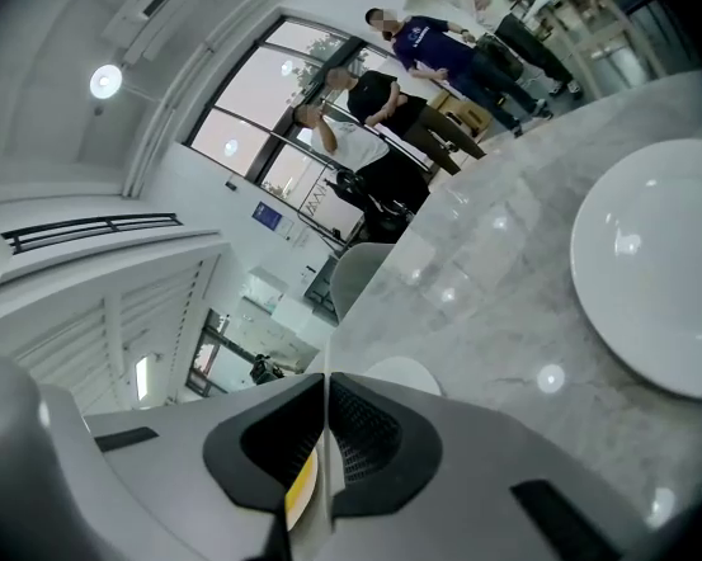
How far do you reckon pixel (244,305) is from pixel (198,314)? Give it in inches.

57.2

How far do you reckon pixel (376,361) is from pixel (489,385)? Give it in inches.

6.2

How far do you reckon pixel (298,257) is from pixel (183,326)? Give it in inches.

122.0

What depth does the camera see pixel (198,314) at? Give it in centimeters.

319.9

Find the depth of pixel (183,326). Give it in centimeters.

322.4

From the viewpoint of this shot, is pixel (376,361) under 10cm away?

no

